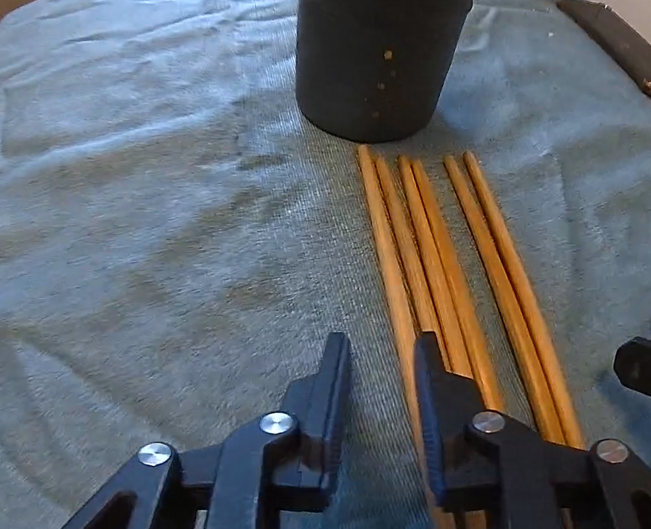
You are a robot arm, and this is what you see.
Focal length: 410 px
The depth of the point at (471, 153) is 0.180 m.
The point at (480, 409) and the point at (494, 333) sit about 0.061 m from each other.
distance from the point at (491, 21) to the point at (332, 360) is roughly 0.297 m
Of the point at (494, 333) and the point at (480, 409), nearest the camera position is the point at (480, 409).
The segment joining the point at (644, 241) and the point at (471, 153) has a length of 0.104 m.
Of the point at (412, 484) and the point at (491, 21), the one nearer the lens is the point at (412, 484).
